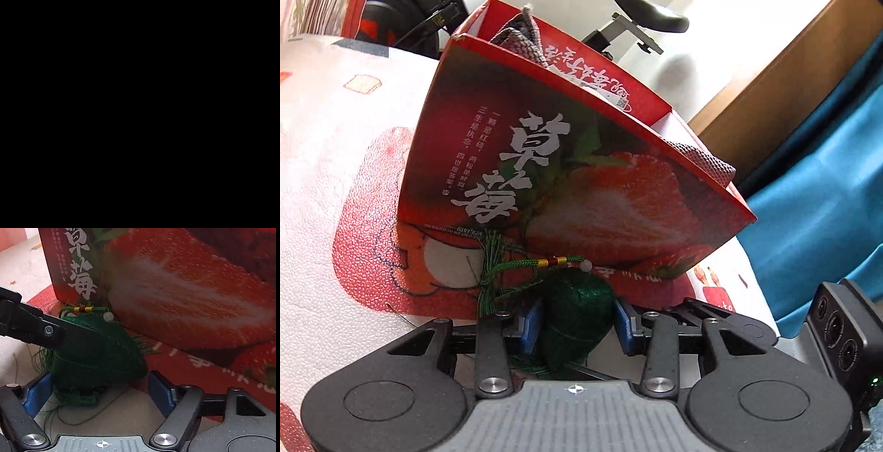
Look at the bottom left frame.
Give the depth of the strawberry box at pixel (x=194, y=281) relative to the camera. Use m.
About 0.154 m.
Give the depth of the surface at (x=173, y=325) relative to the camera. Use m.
About 0.192 m.
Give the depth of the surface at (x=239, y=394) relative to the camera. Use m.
About 0.089 m.
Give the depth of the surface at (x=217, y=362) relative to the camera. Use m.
About 0.192 m.
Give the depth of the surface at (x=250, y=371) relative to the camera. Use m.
About 0.176 m.
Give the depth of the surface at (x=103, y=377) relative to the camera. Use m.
About 0.155 m.
